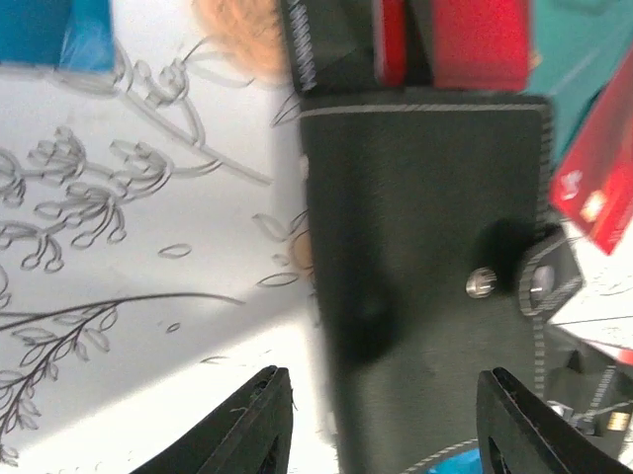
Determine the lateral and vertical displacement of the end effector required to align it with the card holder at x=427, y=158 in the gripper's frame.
1.0 cm to the right / 4.3 cm up.
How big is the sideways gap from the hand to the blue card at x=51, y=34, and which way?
7.0 cm to the left.
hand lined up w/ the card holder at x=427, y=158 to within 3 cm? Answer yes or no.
No.
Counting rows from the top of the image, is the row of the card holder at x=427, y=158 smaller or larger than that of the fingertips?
Smaller.
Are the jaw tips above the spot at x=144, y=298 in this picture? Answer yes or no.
No.
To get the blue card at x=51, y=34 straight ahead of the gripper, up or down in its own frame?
Up.
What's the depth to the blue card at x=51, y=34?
8.8 cm.
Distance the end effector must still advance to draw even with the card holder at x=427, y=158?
3.6 cm.
